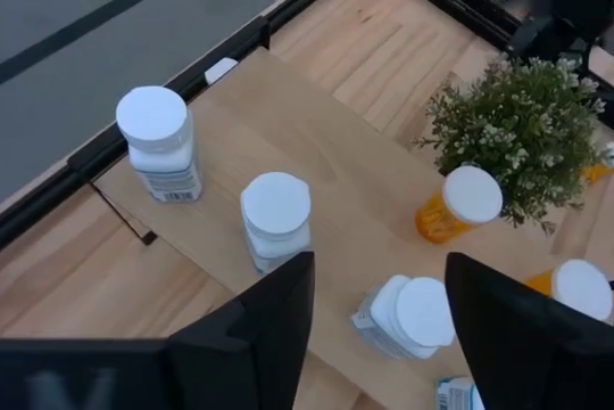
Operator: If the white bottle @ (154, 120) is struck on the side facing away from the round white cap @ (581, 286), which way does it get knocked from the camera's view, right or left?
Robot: Right.
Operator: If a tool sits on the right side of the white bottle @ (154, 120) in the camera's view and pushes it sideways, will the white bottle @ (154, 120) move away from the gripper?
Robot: Yes.
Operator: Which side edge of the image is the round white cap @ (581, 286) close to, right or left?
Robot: Right.
